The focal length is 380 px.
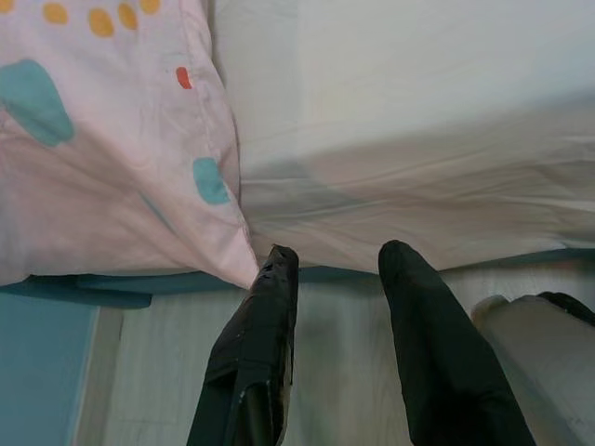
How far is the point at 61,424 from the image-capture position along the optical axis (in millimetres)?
695

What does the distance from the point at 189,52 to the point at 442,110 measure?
162 mm

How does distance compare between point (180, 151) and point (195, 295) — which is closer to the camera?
point (180, 151)

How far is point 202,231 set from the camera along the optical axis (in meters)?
0.223

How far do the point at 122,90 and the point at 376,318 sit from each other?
1.707 feet

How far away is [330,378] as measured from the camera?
615 mm

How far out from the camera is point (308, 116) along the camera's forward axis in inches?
10.23

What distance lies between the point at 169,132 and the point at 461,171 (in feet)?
0.602

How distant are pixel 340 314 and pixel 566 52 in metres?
0.506

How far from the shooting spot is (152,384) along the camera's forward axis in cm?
75.4

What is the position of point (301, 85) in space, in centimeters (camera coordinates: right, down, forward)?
(-0.1, -10.1, 26.8)

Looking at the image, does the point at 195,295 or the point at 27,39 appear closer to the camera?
the point at 27,39

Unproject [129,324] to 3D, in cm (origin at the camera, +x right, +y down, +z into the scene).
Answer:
(-37.8, 21.7, 81.6)

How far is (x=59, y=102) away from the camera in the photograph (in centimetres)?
20.6

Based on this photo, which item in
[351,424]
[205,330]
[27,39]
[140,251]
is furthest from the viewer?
[205,330]

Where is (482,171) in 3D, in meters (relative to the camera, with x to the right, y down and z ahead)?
(0.117, -0.035, 0.243)

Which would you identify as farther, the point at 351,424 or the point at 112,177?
the point at 351,424

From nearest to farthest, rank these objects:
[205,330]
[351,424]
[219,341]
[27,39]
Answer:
[219,341] → [27,39] → [351,424] → [205,330]

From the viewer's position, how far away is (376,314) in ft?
2.035

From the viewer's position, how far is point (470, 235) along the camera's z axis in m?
0.311

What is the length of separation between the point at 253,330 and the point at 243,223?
0.524ft

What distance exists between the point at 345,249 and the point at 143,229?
16.8 cm

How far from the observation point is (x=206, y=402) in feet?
0.202
